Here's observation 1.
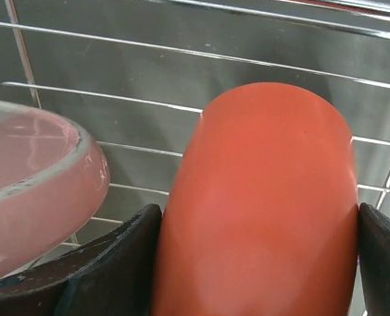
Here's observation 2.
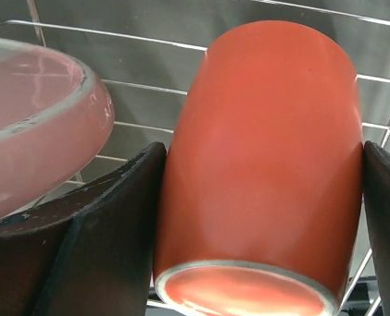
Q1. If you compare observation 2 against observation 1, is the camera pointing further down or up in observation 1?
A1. up

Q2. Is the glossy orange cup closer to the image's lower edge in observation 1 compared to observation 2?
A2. yes

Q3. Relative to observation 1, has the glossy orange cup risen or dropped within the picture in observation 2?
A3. risen

